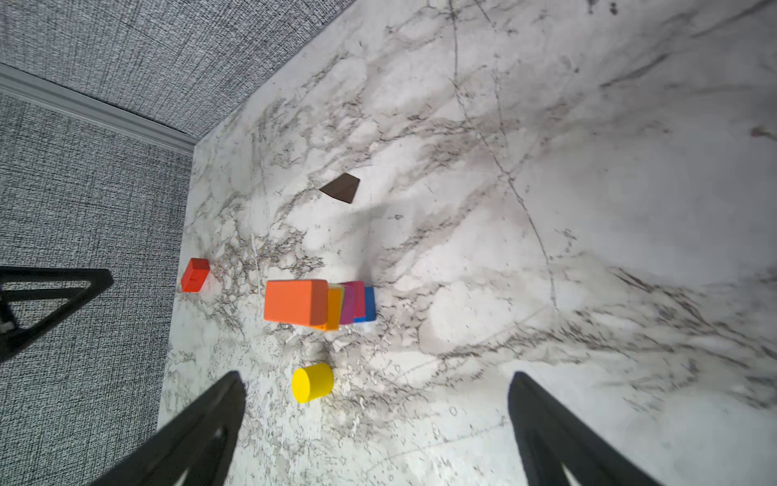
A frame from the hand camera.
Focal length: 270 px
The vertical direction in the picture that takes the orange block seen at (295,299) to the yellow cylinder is down.
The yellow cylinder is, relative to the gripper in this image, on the left.
